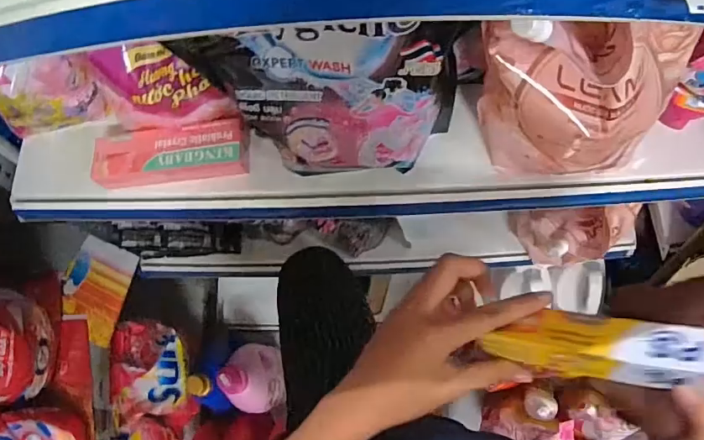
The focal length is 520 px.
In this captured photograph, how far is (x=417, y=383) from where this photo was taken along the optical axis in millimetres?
308

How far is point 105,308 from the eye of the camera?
2.719ft

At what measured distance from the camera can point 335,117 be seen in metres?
0.42

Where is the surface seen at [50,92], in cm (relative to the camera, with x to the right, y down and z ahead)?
(-34.1, -12.8, 49.5)

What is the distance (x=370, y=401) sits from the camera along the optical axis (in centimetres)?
31.5

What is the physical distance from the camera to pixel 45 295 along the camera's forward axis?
788mm

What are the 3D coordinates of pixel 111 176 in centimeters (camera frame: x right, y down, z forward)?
(-26.1, -4.0, 51.9)

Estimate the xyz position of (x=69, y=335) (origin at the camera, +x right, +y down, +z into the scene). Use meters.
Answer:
(-0.511, 0.217, 0.822)

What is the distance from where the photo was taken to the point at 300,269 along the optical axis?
787mm

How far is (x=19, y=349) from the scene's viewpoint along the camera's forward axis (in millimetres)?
661

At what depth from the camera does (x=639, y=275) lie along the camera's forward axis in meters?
0.99

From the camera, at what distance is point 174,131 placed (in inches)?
20.54
